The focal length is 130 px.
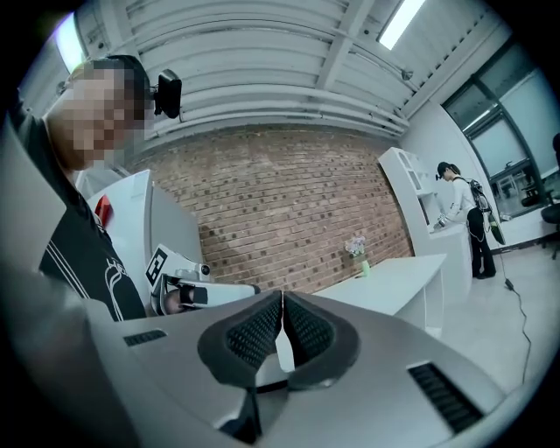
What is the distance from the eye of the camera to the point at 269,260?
3.295 ft

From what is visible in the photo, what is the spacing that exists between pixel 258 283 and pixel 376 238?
1.267 m

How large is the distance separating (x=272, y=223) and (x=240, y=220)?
0.267 m

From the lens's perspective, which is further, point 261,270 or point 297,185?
point 297,185

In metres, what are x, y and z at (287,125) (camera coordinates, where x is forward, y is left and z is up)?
(1.446, -0.076, 1.247)

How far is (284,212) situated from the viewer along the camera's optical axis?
1.126 m

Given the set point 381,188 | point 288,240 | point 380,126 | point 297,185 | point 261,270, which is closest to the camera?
point 261,270

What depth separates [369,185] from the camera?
140.5cm

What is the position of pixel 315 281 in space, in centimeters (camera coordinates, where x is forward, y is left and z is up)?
(102.0, -28.1, -47.7)

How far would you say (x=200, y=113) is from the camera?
38.33 inches

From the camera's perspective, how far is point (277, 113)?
1.247m

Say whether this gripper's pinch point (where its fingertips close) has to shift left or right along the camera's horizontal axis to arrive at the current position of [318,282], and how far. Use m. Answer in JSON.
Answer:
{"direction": "right", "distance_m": 0.311}

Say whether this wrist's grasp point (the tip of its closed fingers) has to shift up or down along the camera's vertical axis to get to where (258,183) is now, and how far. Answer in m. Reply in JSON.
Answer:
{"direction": "up", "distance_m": 0.420}

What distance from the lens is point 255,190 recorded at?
113.3cm

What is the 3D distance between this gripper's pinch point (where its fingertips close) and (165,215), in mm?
684

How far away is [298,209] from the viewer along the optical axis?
3.788 feet

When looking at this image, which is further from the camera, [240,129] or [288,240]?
[240,129]

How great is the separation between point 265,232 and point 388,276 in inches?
39.59

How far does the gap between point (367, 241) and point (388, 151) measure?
1244 millimetres

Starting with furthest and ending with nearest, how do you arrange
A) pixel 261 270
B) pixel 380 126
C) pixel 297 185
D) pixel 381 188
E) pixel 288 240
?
pixel 380 126 → pixel 381 188 → pixel 297 185 → pixel 288 240 → pixel 261 270

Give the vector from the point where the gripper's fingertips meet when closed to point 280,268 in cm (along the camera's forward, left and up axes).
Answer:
(89.7, 0.1, -29.7)

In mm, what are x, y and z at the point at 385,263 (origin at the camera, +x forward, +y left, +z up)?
(1049, -1003, -388)

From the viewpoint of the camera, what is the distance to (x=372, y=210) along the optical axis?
1.313m

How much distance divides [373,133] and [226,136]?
2473 millimetres

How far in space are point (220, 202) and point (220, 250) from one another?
40.4 centimetres

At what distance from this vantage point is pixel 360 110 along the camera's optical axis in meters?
1.416

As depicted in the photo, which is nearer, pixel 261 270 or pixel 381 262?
pixel 261 270
